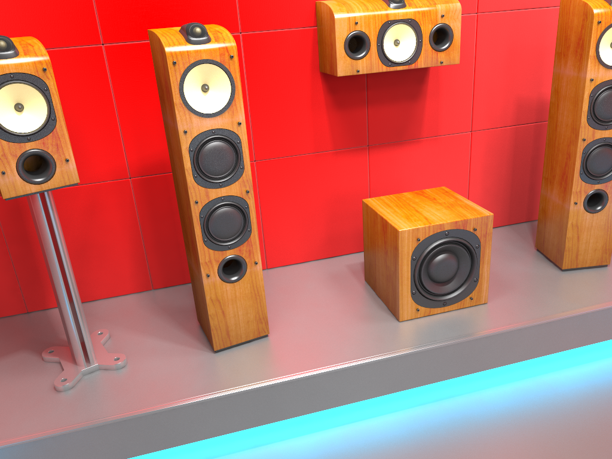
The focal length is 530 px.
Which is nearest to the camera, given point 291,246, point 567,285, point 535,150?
point 567,285

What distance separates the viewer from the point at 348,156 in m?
2.29

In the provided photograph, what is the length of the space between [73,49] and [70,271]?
0.81 meters

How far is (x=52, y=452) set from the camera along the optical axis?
60.1 inches

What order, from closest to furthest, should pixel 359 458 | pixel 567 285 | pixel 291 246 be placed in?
pixel 359 458 → pixel 567 285 → pixel 291 246

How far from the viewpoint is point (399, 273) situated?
1836 mm

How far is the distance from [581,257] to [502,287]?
14.4 inches

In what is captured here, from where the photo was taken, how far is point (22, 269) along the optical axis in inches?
82.7

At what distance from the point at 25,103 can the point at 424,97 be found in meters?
1.55

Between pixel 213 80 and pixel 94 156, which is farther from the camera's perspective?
pixel 94 156

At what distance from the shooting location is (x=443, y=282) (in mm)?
1922

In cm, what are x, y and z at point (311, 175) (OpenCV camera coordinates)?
(2, -23, 228)

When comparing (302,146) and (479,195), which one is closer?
(302,146)

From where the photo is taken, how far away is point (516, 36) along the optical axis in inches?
90.7

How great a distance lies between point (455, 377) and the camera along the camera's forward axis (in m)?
1.84

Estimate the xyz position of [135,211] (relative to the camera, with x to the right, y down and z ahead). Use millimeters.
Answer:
(-686, -74, 2137)

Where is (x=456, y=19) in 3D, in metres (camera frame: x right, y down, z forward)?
(0.56, -0.78, 1.97)

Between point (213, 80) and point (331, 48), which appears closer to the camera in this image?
point (213, 80)

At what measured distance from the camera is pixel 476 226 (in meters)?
1.85

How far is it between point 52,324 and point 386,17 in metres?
1.72

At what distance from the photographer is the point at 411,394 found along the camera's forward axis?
75.8 inches

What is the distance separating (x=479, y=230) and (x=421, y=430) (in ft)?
2.31

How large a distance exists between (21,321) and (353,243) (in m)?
1.43
